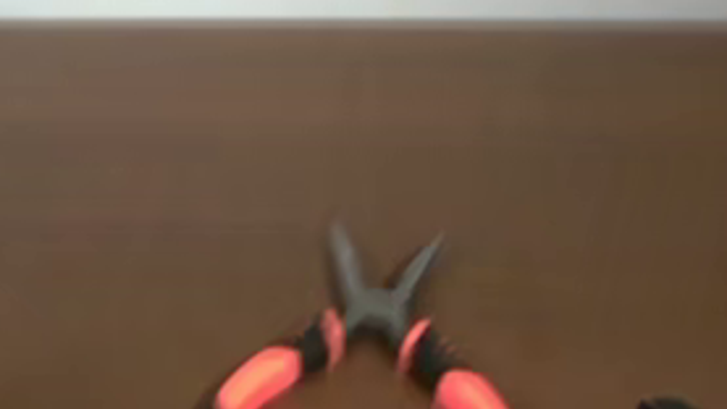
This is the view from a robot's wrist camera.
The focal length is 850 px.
Tell me if pixel (639, 121) is nearer to the camera than 32 cm. True or false?
=> false
Of pixel (541, 331) and pixel (699, 114), which is a longer way from the camera?
=> pixel (699, 114)
Along the viewing direction, how far away is pixel (355, 289)? Measure in centimeters. Roughly is fine.
=> 37 cm
Judge whether pixel (169, 137) lies more than 110 cm away from the camera. True or false?
=> false
So how far away from us is pixel (295, 284) in this picture? Measure in centimeters. Roughly is fine.
=> 38 cm
How far does pixel (639, 121) sit from pixel (541, 331)? Measure in centimeters. Roughly is fine.
=> 20 cm
Estimate the distance from the camera to pixel (129, 77). Measure in centimeters. Roughly is fine.
=> 54 cm
distance from pixel (355, 289) to pixel (129, 77)? Measure in centimeters. Roughly is fine.
=> 25 cm
